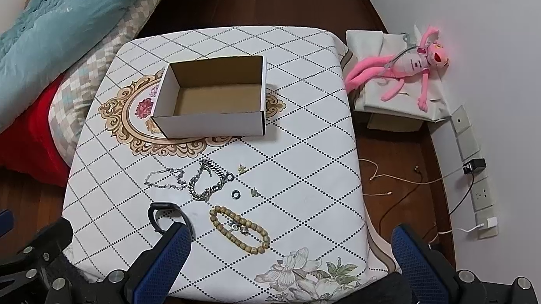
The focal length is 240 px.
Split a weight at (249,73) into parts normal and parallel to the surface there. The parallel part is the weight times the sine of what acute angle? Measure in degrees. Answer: 86 degrees
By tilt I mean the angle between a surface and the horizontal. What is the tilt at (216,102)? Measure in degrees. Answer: 1 degree
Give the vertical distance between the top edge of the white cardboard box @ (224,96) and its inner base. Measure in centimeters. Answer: 6.6 cm
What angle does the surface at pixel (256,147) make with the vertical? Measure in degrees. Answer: 90 degrees
